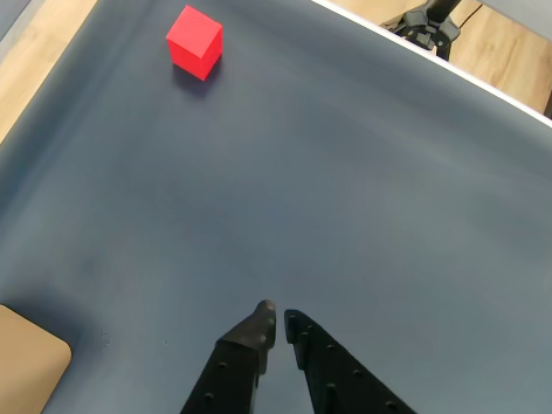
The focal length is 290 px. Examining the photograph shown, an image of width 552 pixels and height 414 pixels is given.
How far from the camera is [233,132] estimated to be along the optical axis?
0.633 ft

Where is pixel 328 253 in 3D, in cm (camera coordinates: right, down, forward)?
(3.3, 3.1, 19.4)

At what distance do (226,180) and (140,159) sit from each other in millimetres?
57

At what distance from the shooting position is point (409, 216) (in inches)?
8.17

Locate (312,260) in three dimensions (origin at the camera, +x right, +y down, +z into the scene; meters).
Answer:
(0.023, 0.036, 0.191)

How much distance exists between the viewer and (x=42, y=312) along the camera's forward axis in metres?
0.153

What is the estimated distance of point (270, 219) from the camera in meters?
0.190

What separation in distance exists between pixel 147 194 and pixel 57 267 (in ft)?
0.234

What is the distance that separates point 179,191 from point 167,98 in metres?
0.062

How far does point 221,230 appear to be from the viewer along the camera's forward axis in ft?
0.600

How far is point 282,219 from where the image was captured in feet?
0.628

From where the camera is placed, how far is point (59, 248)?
16.0cm

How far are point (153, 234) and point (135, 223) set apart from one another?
1.4cm

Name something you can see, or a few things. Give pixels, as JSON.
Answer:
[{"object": "cube", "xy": [193, 41]}]

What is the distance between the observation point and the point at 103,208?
0.169 m
